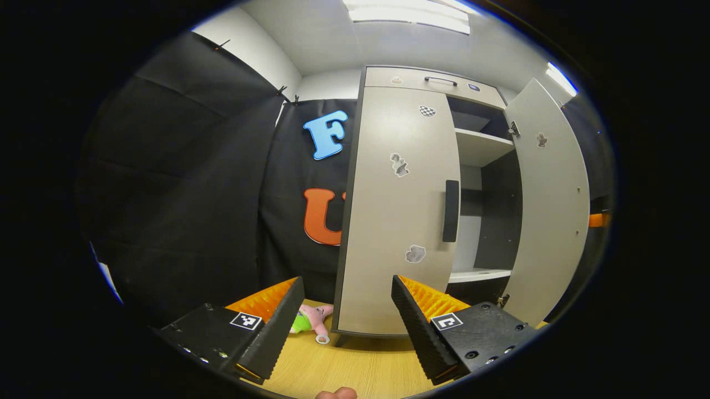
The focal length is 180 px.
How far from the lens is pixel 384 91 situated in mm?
392

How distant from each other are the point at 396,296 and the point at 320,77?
170.9 cm

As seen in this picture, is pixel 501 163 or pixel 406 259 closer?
pixel 406 259

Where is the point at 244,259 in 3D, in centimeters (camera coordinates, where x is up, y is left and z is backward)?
(-30.1, 50.0, -66.2)

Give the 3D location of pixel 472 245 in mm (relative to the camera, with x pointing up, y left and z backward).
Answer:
(-196, -468, -572)

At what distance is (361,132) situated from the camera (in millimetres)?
381

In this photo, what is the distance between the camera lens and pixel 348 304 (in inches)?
13.69

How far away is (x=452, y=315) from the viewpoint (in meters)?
0.06

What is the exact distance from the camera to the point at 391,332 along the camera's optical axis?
32.5 centimetres

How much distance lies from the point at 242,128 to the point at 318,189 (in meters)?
0.50

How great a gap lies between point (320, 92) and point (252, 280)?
59.44 inches

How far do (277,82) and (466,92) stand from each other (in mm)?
1373

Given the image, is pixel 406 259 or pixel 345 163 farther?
pixel 345 163

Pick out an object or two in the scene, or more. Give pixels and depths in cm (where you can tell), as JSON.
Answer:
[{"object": "wooden floor", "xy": [355, 366]}, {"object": "dark vertical handle", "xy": [451, 210], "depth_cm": 30.4}, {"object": "grey shoe cabinet", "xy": [427, 83], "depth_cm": 38.0}]

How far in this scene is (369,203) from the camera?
1.193 ft

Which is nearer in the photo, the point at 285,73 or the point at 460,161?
the point at 460,161

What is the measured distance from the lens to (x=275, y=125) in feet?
2.76

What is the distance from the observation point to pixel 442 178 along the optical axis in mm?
349
